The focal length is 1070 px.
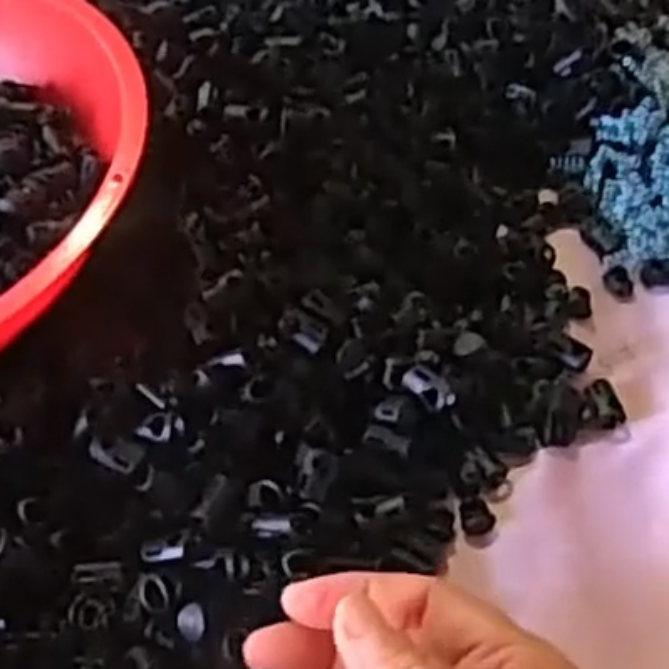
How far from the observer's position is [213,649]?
0.36 meters

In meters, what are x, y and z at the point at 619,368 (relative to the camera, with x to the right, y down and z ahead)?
(0.123, 0.014, 0.469)

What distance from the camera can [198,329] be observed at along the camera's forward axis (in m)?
0.41

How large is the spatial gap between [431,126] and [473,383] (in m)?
0.15

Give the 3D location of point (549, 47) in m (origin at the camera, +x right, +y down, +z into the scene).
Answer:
(0.111, -0.149, 0.559)

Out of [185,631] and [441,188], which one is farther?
[441,188]

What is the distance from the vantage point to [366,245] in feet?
1.53

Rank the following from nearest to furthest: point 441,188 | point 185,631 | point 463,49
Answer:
point 185,631 < point 441,188 < point 463,49

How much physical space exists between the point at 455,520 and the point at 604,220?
189 millimetres

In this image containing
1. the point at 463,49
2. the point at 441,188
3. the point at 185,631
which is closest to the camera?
the point at 185,631

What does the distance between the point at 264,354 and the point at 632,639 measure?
0.17 m

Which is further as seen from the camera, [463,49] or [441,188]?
[463,49]

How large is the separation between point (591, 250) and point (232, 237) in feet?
0.58

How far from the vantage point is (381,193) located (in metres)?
0.48

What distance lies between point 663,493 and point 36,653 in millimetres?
242

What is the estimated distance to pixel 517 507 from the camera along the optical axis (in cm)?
41.9

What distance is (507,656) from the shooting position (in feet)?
0.98

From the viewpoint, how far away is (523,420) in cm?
43.2

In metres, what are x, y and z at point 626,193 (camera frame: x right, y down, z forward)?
(0.142, -0.069, 0.528)

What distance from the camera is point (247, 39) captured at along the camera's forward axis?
1.622 feet

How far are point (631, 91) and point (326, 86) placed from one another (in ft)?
0.53

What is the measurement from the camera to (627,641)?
38.1 centimetres
